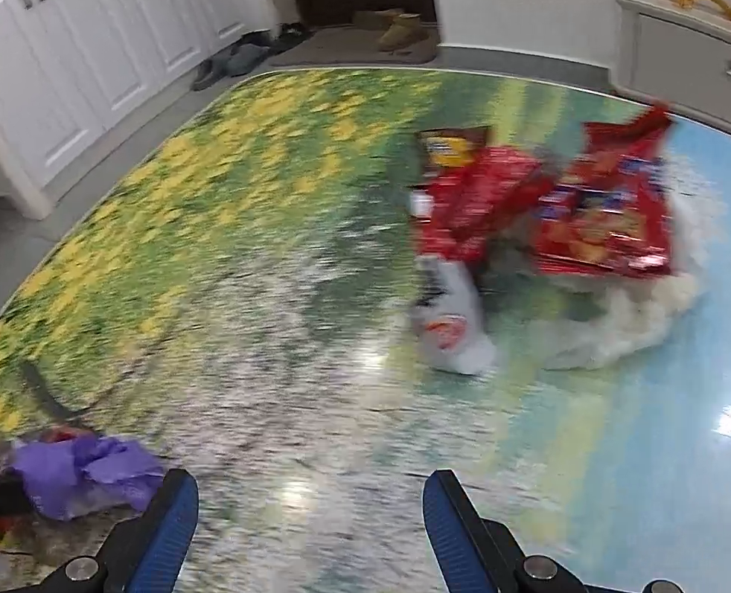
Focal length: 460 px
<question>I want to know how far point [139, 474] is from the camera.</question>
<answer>Approximately 14.8 cm.</answer>
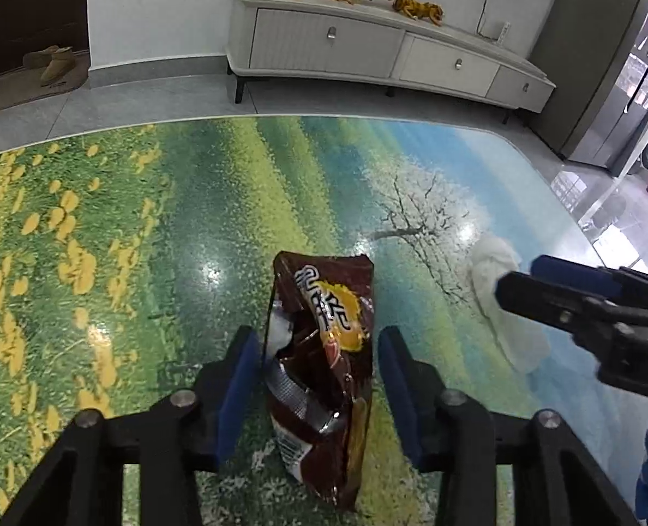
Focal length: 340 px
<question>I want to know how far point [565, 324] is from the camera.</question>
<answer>Approximately 10.9 cm.</answer>
